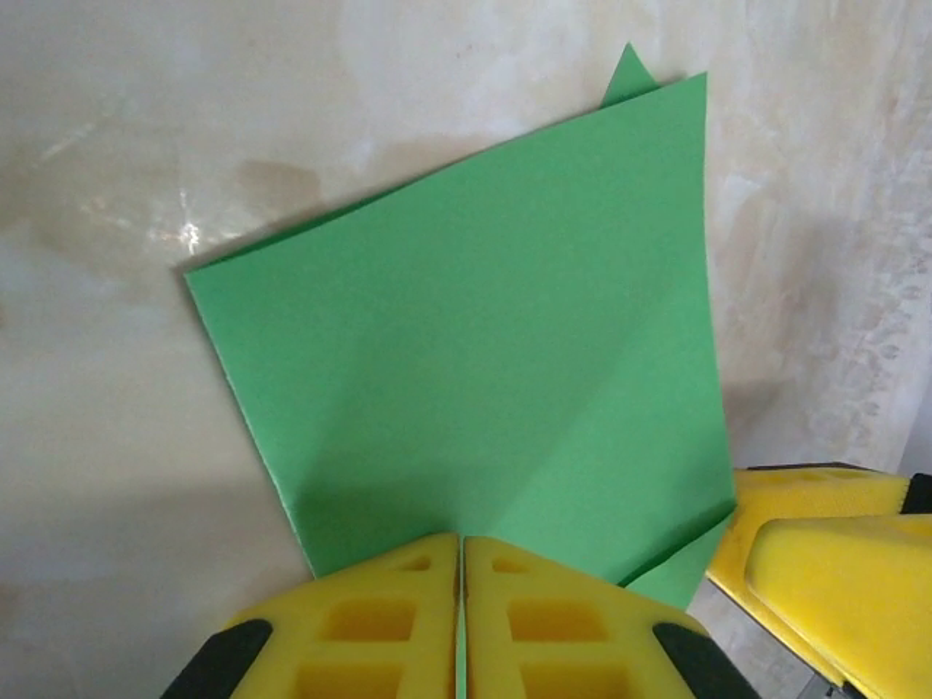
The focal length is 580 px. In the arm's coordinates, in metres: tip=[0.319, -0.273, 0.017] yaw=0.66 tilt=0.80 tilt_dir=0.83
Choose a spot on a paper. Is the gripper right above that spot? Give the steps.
Paper: pixel (476, 356)
Spot straight below the gripper: (451, 557)
Gap right in the picture ≈ 0.003 m
Gap up in the picture ≈ 0.035 m
Picture right, in the arm's axes = (cos(yaw), sin(yaw)) = (cos(0.66), sin(0.66)) = (0.790, 0.613)
Picture up, in the arm's axes = (-sin(yaw), cos(yaw)) = (-0.613, 0.790)
Move = gap right × picture right + gap up × picture up = 0.003 × (0.790, 0.613) + 0.035 × (-0.613, 0.790) = (-0.019, 0.029) m
Target = tip + move = (0.319, -0.273) + (-0.019, 0.029) = (0.300, -0.244) m
Distance to move = √((-0.019)² + 0.029²) = 0.035 m
Lined up (within 0.02 m)? 0.035 ≥ 0.02, so no
